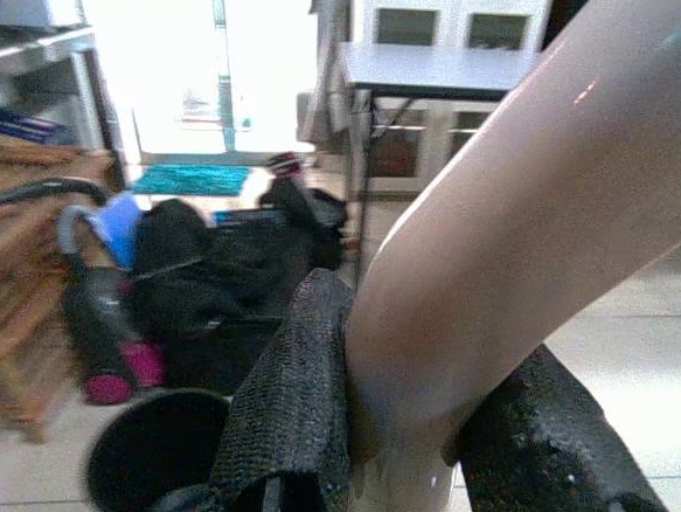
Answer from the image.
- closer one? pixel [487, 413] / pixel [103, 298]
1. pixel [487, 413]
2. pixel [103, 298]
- 1
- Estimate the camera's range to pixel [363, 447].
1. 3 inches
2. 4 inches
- 1
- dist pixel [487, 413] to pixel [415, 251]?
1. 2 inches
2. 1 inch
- 2
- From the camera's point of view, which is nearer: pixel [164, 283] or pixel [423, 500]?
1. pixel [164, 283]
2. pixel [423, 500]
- 2
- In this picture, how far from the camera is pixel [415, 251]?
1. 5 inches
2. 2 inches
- 2
